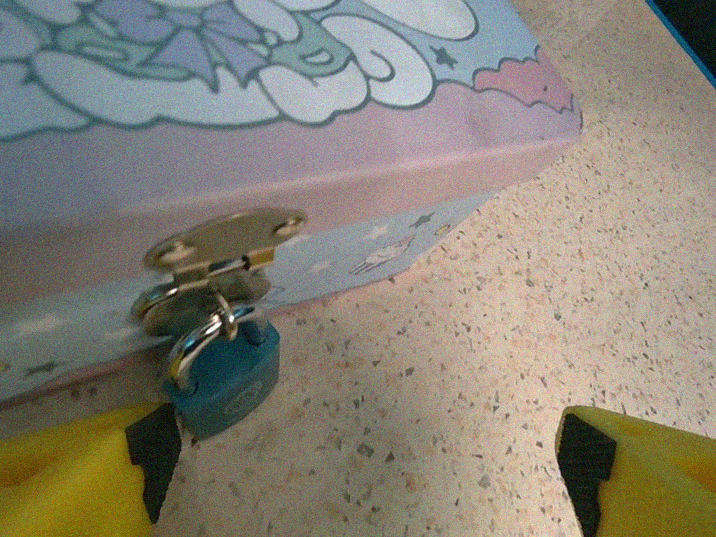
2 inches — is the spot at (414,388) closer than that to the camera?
No
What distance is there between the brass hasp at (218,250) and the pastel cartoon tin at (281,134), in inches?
0.8
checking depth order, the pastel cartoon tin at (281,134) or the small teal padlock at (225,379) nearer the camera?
pastel cartoon tin
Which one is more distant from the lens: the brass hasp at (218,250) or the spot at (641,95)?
spot at (641,95)
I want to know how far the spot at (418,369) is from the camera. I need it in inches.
5.4
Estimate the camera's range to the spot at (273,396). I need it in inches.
4.5
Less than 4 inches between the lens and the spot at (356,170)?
Yes
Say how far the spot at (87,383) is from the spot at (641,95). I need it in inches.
15.6
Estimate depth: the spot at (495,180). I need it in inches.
3.5
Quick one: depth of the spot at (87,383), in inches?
3.9
